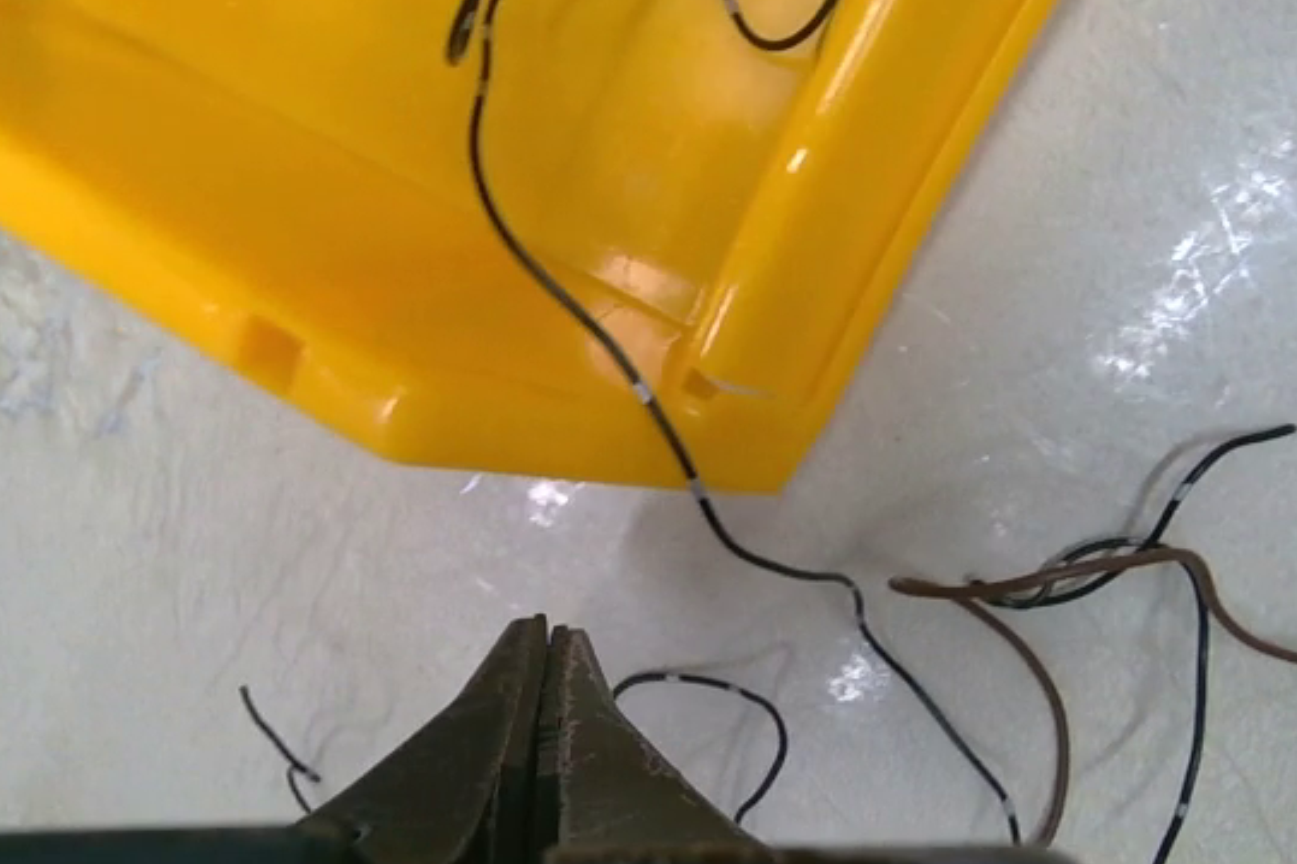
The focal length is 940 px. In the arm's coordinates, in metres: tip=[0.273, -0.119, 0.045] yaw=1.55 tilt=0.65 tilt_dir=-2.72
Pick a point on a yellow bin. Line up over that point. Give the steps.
Yellow bin: at (720, 193)
Spot straight below the gripper: (610, 574)
Offset right in the picture ≈ 0.019 m
Offset up in the picture ≈ 0.069 m
Picture right, in the arm's axes = (cos(yaw), sin(yaw)) = (cos(1.55), sin(1.55)) = (0.021, 1.000)
Picture up, in the arm's axes = (-sin(yaw), cos(yaw)) = (-1.000, 0.021)
Move = offset right · picture right + offset up · picture up = 0.019 · (0.021, 1.000) + 0.069 · (-1.000, 0.021) = (-0.069, 0.020) m
New position = tip + move = (0.273, -0.119) + (-0.069, 0.020) = (0.204, -0.099) m
Distance to move = √((-0.069)² + 0.020²) = 0.072 m
Lined up already (within 0.02 m)? 0.072 ≥ 0.02, so no
